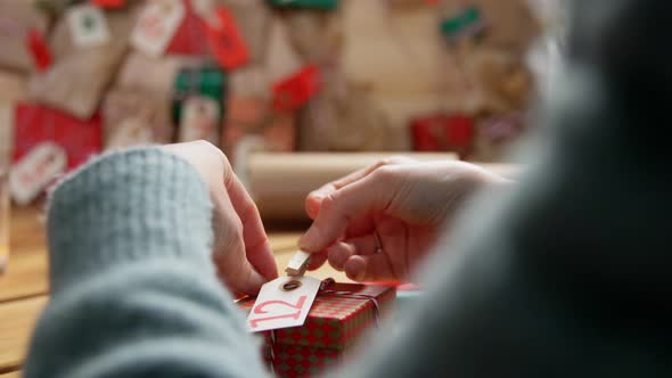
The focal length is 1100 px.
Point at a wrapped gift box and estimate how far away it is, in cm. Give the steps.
Position in the image: (56, 132)
Edges: (14, 123), (101, 141)
Size in the image = sqrt((101 - 14)^2 + (141 - 123)^2) = 89 px
Actual size: about 12.7 cm
Distance = focal length * actual size / size in the image = 1100 * 12.7 / 89 = 157.0 cm
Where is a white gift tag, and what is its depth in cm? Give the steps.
Position in the image: (283, 303)
Edges: (247, 326), (319, 280)
Size in the image = sqrt((319 - 247)^2 + (326 - 280)^2) = 85 px
Actual size: about 6.5 cm
Distance = focal length * actual size / size in the image = 1100 * 6.5 / 85 = 84.1 cm
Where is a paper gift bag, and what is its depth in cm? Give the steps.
Position in the image: (81, 67)
Edges: (49, 105), (131, 11)
Size in the image = sqrt((131 - 49)^2 + (105 - 11)^2) = 125 px
Actual size: about 17.7 cm
Distance = focal length * actual size / size in the image = 1100 * 17.7 / 125 = 155.8 cm
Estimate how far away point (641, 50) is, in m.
0.558
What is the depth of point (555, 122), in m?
0.569
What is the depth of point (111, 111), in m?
1.577
